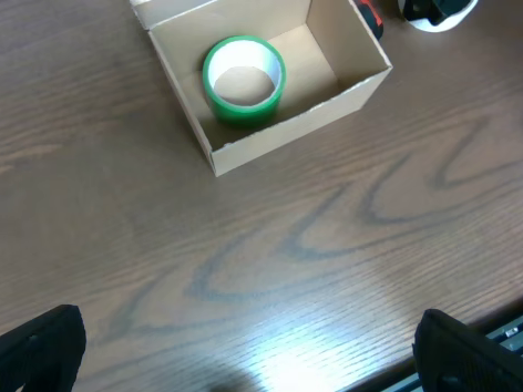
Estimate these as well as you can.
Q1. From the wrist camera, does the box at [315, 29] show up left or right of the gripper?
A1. Right.

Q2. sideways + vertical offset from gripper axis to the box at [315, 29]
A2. 3.2 in to the right; 2.6 in up.

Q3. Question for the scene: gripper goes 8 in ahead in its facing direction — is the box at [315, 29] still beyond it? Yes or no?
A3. Yes.

